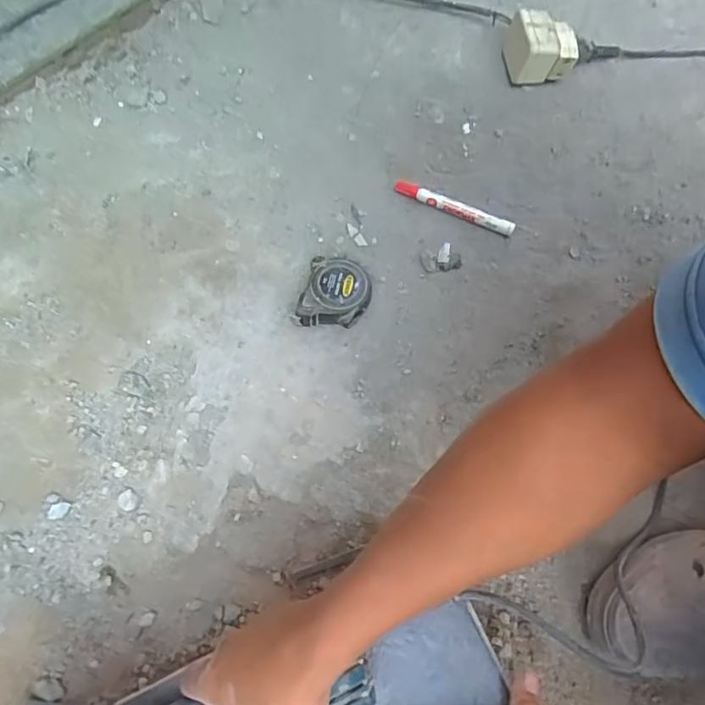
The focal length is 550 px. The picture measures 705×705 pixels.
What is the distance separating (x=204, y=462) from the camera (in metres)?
0.550

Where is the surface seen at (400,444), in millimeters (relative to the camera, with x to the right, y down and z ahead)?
(50, 96, 569)

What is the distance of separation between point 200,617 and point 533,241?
0.541m

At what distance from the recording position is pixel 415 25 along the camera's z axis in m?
0.724

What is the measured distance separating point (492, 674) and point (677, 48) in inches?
29.57

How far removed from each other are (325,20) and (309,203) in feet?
0.879

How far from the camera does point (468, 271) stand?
0.631 meters

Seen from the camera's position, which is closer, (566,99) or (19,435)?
(19,435)

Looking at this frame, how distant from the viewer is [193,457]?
0.551 metres

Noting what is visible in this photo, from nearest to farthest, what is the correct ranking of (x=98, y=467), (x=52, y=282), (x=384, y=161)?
(x=98, y=467) < (x=52, y=282) < (x=384, y=161)

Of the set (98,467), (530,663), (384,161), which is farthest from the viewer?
(384,161)

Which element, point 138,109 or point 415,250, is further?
point 138,109

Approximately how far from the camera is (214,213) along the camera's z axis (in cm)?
64.9

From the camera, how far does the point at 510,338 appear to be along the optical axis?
23.77 inches

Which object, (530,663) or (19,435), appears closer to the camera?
(530,663)

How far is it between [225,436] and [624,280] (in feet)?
1.567

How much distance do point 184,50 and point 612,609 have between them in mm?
822

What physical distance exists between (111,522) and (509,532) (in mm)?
411

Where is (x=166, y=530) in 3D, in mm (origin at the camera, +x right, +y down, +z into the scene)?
(-182, 174, 535)

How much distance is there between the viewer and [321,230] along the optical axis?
2.106 ft

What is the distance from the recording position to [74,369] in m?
0.589

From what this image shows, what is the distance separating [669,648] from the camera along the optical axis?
1.516 ft

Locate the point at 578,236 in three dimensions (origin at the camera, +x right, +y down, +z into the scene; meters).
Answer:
(0.268, -0.137, 0.650)
